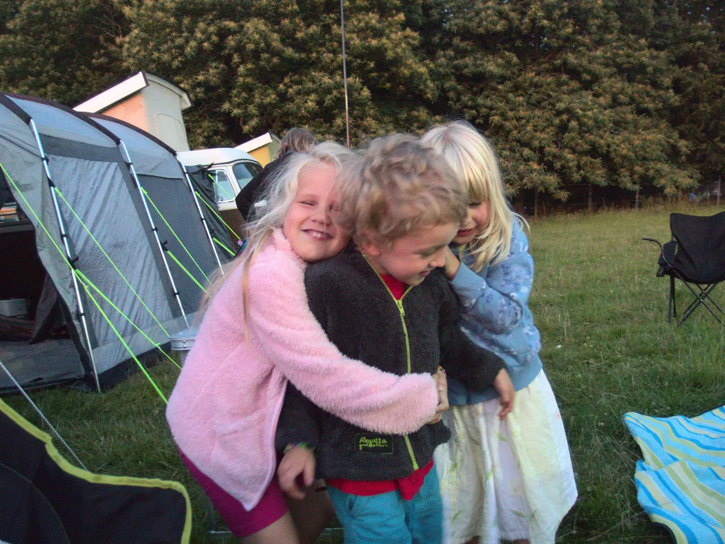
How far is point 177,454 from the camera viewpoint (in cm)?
264

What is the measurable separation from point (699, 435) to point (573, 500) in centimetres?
124

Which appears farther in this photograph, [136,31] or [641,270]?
[136,31]

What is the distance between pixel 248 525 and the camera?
4.36ft

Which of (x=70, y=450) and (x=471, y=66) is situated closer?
(x=70, y=450)

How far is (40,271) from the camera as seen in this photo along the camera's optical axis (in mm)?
5869

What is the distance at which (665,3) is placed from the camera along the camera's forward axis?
17934 millimetres

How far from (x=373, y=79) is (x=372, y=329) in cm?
1406

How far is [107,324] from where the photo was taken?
409 centimetres

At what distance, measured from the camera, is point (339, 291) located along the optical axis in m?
1.23

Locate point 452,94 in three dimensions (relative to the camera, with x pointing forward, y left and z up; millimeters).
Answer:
(15757, -2507, 4957)

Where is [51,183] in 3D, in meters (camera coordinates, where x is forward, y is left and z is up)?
(3.87, 2.13, 0.61)

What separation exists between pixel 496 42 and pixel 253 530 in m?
16.8

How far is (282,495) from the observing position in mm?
1379

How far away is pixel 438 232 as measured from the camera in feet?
3.79

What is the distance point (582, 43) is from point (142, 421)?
16259mm

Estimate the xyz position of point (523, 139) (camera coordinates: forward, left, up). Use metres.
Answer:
(14.99, -4.28, 3.52)

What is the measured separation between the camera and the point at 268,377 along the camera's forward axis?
4.20ft

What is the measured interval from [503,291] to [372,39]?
43.0ft

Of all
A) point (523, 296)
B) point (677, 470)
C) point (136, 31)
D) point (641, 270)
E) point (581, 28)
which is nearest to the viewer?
point (523, 296)

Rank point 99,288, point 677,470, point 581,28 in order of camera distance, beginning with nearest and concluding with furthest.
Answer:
point 677,470, point 99,288, point 581,28

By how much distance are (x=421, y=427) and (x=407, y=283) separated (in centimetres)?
33

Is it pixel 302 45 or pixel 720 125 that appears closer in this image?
pixel 302 45
